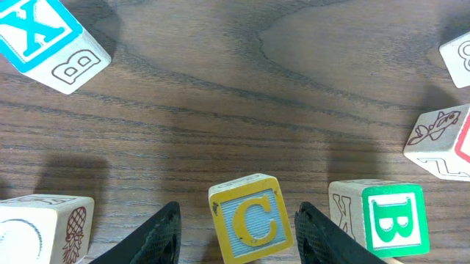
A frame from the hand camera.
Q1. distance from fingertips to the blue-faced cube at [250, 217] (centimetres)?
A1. 0.7

